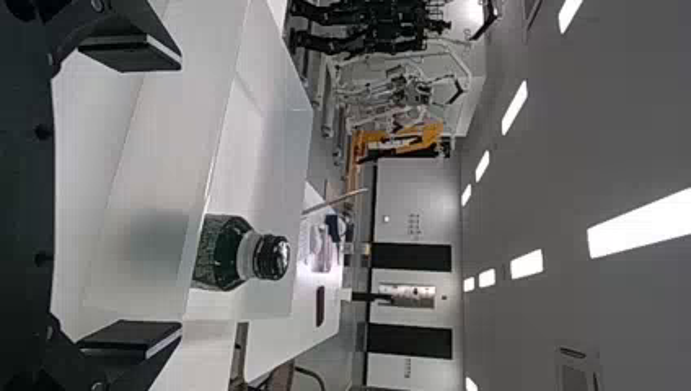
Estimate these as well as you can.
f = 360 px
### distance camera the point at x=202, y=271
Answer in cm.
~27.7 centimetres

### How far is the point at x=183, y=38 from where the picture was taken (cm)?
~30.0 centimetres

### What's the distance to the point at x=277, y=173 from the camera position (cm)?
~55.9 centimetres

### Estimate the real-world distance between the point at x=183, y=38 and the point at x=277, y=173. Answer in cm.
~27.9 centimetres

